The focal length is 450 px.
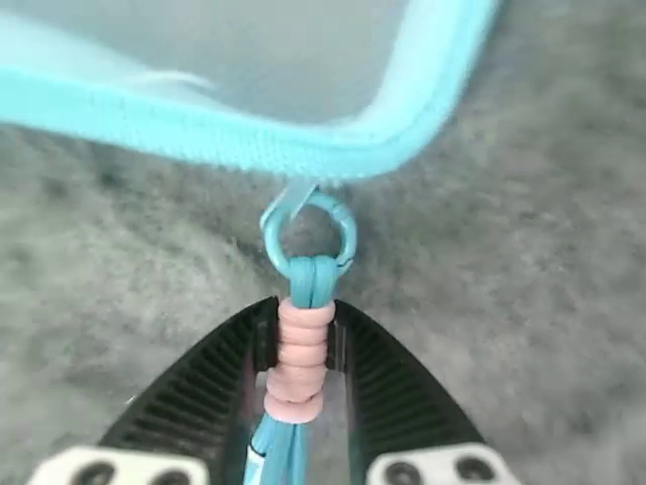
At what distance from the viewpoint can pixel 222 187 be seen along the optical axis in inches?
4.72

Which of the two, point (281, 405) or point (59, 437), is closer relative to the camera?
point (281, 405)

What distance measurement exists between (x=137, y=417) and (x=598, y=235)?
123mm

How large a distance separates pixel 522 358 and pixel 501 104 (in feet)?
0.257

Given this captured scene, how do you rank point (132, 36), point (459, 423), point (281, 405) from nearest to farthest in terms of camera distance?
point (459, 423) → point (132, 36) → point (281, 405)

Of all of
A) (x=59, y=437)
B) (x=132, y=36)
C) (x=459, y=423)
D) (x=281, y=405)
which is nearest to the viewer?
(x=459, y=423)

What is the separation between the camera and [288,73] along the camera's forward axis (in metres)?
0.108

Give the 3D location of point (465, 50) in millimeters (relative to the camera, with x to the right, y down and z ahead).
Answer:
(31, -44, 105)

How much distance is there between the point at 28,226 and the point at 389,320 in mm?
104

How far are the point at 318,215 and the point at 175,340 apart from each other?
5.9 cm

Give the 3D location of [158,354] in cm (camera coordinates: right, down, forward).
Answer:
(-5.3, 3.4, 14.1)

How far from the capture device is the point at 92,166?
0.385 ft

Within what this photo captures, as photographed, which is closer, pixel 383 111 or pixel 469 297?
pixel 383 111

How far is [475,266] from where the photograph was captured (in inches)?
5.14

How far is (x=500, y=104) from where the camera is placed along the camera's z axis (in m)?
0.112

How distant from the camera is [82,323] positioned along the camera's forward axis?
0.446 ft

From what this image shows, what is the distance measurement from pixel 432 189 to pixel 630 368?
0.090 metres

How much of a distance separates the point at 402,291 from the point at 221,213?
0.056m

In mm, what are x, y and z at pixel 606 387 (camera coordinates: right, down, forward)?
(88, 47, 148)

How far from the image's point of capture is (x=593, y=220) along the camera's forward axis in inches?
4.93

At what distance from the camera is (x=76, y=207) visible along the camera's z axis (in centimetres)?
12.2

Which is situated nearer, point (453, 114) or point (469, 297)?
point (453, 114)

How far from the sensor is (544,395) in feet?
0.487
